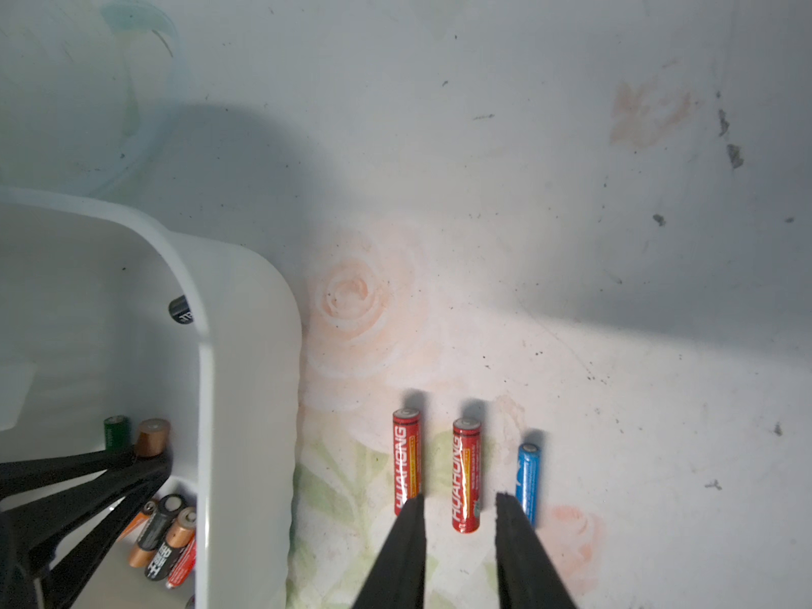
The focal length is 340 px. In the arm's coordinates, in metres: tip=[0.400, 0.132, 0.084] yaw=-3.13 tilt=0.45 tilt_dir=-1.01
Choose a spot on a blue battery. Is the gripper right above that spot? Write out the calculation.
Blue battery: at (530, 458)
Spot straight below the gripper: (486, 411)
Error right in the picture ~ 0.021 m
Error up in the picture ~ -0.014 m
Picture right, in the arm's axes = (cos(yaw), sin(yaw)) = (cos(-3.13), sin(-3.13)) = (-1.000, -0.012)
Picture up, in the arm's axes = (-sin(yaw), cos(yaw)) = (0.012, -1.000)
Move = error right * picture right + error up * picture up = 0.021 * (-1.000, -0.012) + (-0.014) * (0.012, -1.000) = (-0.021, 0.014) m
Goal = tip + move = (0.400, 0.132) + (-0.021, 0.014) = (0.379, 0.146) m
Length of the move = sqrt((-0.021)**2 + 0.014**2) = 0.025 m
Lined up (within 0.02 m)? 0.025 >= 0.02, so no
